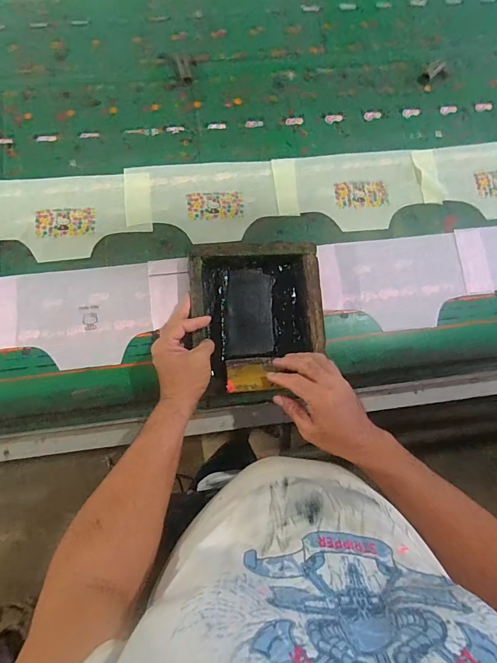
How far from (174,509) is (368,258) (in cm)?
52.1

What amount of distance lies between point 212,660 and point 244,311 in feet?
1.516

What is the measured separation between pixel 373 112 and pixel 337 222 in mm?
248

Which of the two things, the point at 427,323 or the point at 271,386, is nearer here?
the point at 271,386

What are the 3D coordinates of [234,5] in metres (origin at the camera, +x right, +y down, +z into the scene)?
(-0.028, -0.654, 0.720)

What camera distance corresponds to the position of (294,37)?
0.724 meters

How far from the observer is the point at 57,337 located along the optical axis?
59.4 cm

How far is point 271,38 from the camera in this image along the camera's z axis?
71.8 cm

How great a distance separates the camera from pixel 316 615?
268mm

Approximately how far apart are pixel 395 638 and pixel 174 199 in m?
0.646

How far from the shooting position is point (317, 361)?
49.7cm

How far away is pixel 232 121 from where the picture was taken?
2.250ft

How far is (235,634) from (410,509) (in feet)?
0.909

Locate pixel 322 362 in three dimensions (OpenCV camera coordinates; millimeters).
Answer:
(103, 43, 500)

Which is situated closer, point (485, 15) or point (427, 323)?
point (427, 323)

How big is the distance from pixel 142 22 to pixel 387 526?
0.938 metres

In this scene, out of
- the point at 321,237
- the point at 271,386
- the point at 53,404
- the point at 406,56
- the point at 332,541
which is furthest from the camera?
the point at 406,56

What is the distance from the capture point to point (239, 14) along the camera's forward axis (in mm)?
716

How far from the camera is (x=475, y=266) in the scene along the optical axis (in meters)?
0.649

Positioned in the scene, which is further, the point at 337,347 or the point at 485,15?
the point at 485,15

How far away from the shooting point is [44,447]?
1.889ft

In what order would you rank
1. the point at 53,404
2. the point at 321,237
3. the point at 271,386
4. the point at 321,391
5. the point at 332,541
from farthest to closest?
the point at 321,237 → the point at 53,404 → the point at 271,386 → the point at 321,391 → the point at 332,541

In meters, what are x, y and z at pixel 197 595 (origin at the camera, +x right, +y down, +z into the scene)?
(-0.038, 0.198, 0.270)
